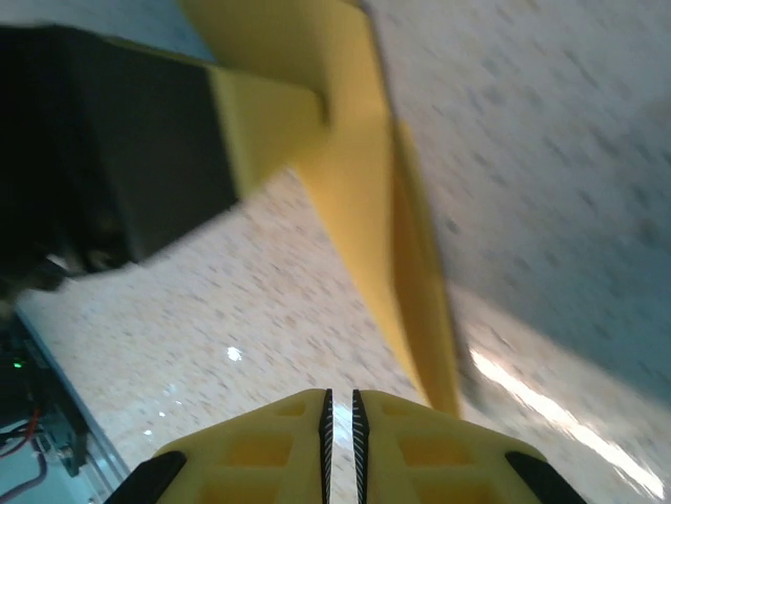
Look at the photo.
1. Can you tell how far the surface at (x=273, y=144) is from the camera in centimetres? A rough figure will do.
approximately 12 cm
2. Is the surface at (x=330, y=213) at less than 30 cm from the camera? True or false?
true
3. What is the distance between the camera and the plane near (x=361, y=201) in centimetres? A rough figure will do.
approximately 13 cm
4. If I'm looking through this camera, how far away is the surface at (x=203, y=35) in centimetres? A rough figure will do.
approximately 16 cm
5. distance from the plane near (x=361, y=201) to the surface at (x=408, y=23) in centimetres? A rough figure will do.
approximately 5 cm
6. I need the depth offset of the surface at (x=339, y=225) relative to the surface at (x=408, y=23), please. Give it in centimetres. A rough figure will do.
approximately 3 cm
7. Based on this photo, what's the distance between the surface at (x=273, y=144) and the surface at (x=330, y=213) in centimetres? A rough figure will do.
approximately 3 cm
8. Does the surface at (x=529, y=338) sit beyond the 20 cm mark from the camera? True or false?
false
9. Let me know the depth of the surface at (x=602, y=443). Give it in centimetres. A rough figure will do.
approximately 10 cm
